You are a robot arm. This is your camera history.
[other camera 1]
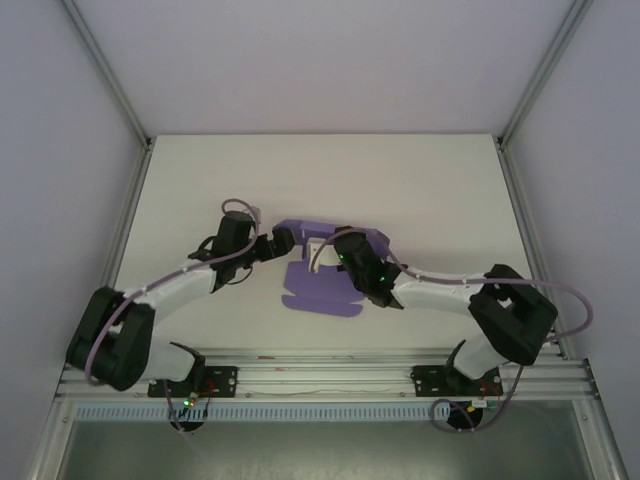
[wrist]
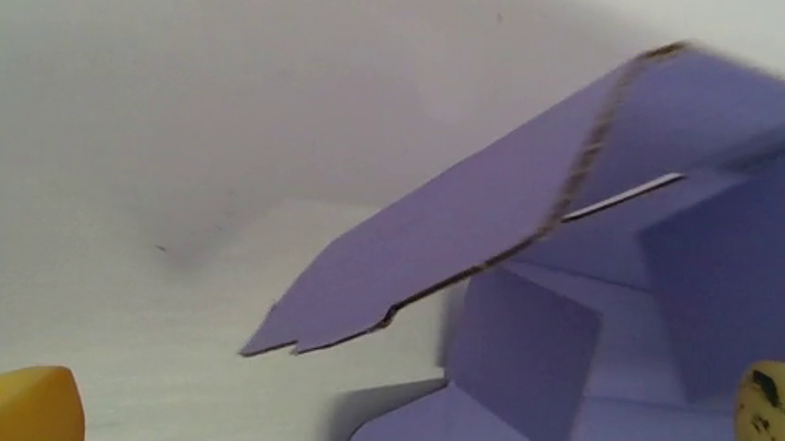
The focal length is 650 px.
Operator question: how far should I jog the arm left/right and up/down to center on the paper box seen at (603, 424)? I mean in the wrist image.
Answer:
6.5 cm right, then 10.5 cm down
